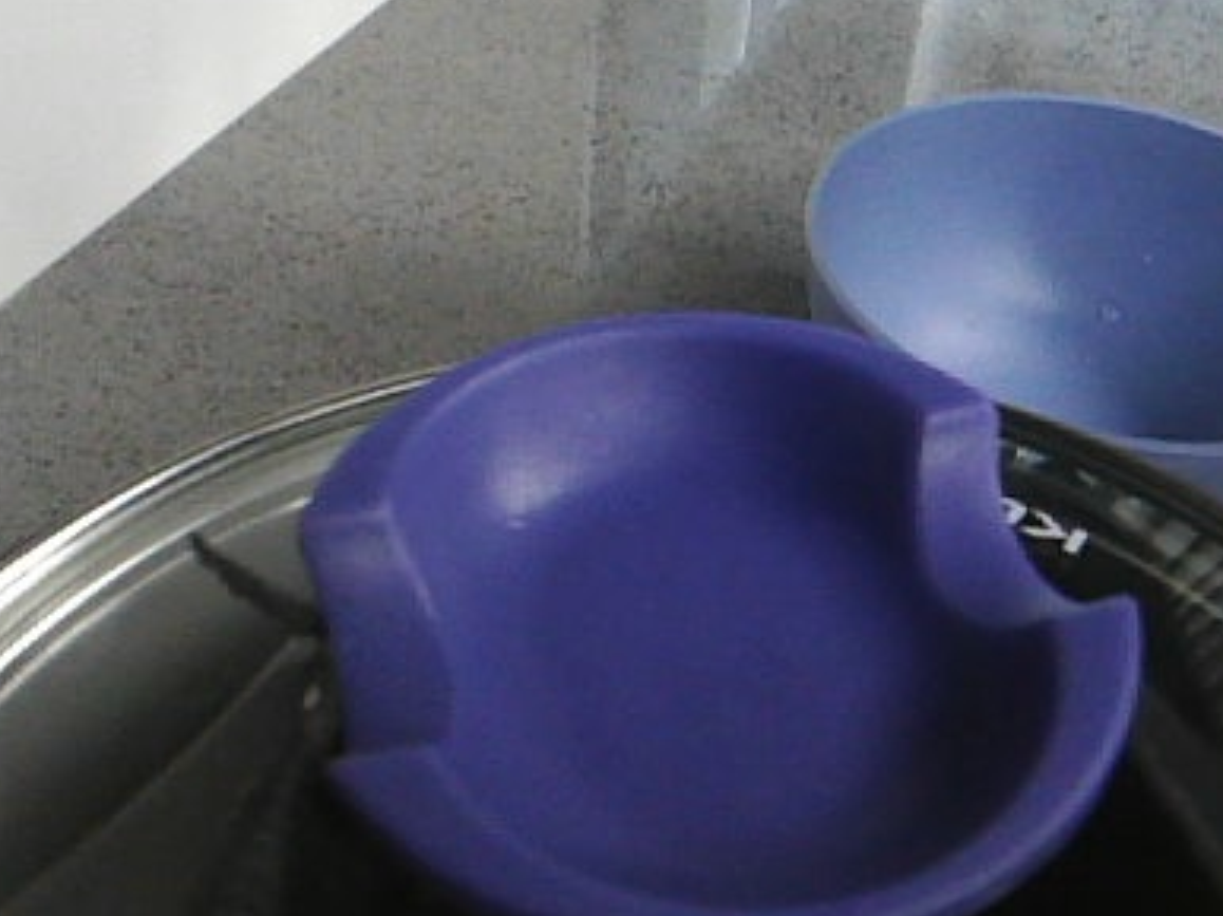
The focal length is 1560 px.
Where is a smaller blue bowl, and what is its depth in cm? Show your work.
Position in the image: (720, 686)
Endpoints: (345, 688), (1065, 599)
Size in pixels = √((1065 - 345)² + (688 - 599)²) = 725 px
Physical size ≈ 4.9 cm
Depth = focal length × physical size / size in pixels = 1560 × 4.9 / 725 = 10.5 cm
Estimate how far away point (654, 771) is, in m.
0.104
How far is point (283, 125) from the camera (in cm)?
51.9
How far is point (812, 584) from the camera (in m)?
0.115
